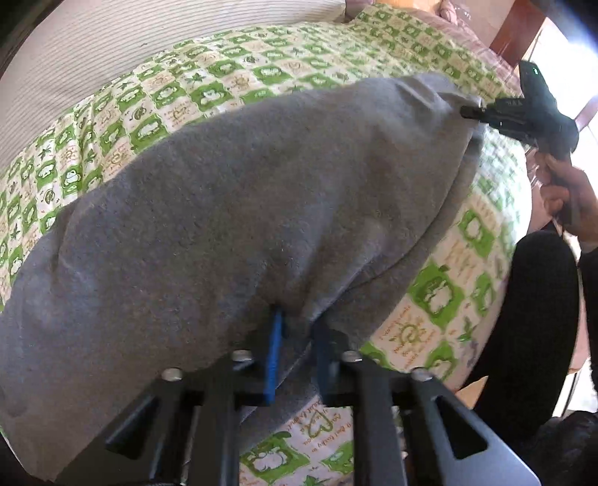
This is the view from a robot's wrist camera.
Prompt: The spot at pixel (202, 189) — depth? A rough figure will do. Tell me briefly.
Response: Roughly 13 centimeters from the viewpoint.

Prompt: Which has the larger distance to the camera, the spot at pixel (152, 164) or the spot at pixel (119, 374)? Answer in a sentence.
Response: It would be the spot at pixel (152, 164).

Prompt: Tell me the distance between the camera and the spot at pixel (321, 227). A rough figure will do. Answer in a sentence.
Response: The camera is 13 centimeters from the spot at pixel (321, 227).

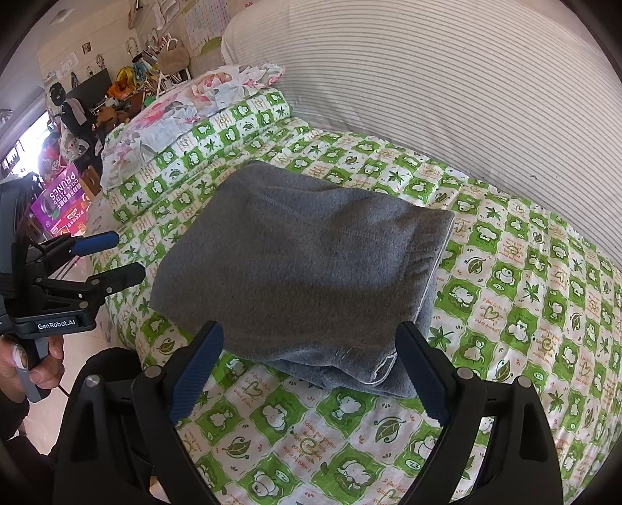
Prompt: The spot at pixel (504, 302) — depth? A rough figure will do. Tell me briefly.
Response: Roughly 18 centimeters from the viewpoint.

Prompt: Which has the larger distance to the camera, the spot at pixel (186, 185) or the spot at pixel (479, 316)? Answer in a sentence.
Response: It would be the spot at pixel (186, 185).

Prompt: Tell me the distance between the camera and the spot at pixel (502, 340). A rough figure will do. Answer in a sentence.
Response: The camera is 16 centimeters from the spot at pixel (502, 340).

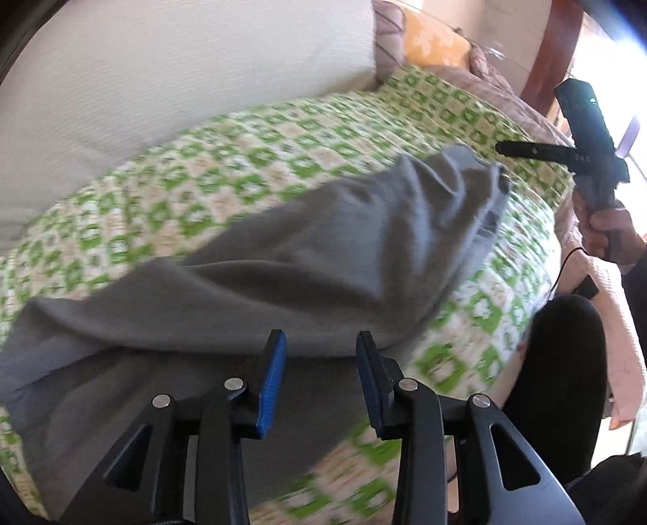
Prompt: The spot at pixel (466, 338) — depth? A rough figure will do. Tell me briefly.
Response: Roughly 19 centimeters from the viewpoint.

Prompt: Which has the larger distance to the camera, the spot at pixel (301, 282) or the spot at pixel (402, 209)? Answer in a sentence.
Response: It would be the spot at pixel (402, 209).

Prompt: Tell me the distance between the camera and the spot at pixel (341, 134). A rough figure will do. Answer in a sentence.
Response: The camera is 34 centimeters from the spot at pixel (341, 134).

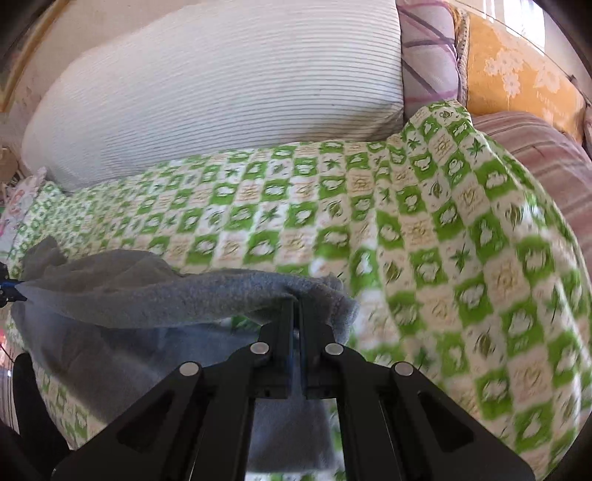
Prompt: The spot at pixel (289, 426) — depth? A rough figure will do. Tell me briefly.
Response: Roughly 13 centimeters from the viewpoint.

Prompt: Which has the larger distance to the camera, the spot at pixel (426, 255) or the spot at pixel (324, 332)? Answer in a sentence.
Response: It would be the spot at pixel (426, 255).

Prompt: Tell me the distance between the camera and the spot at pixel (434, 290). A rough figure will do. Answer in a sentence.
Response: The camera is 19 centimeters from the spot at pixel (434, 290).

